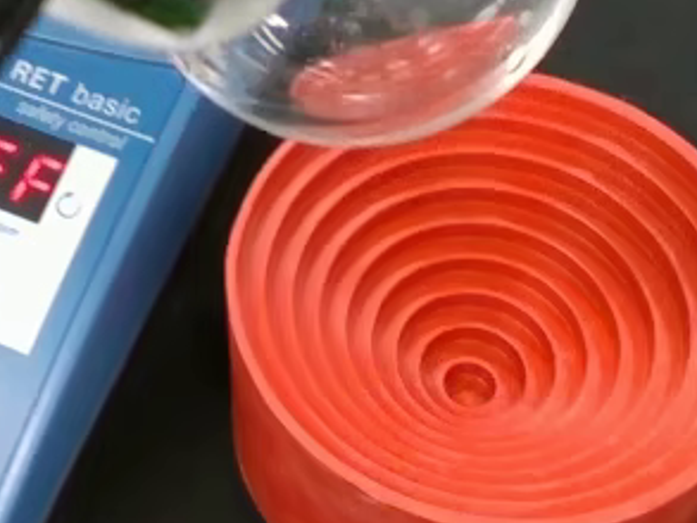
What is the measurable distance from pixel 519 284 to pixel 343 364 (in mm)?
44

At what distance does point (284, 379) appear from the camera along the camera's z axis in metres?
0.25

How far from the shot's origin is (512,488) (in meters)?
0.24

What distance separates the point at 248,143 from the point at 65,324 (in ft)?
0.27

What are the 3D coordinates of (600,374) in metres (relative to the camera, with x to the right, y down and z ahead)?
(0.046, 0.020, 0.275)

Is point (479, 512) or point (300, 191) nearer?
point (479, 512)

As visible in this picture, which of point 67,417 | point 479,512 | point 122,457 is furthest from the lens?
point 122,457

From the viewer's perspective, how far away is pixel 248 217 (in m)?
0.26

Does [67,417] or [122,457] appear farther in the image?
[122,457]

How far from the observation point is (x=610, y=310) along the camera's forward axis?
27.9cm

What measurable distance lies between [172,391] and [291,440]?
58 millimetres

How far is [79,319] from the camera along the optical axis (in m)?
0.26

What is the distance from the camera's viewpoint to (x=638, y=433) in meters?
0.26

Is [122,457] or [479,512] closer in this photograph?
[479,512]

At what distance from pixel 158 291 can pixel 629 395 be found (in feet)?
0.29

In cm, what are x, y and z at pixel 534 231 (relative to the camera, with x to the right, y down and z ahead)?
(3.6, -0.6, 28.6)

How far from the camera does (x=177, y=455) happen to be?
0.944 ft

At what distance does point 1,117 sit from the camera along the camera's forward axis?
0.879 ft

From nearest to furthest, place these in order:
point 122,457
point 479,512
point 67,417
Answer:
point 479,512 → point 67,417 → point 122,457

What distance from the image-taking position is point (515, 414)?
0.28 metres

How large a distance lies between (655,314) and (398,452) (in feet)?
0.18

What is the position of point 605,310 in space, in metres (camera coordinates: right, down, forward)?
(0.048, 0.009, 0.280)

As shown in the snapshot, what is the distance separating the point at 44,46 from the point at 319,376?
0.08 m
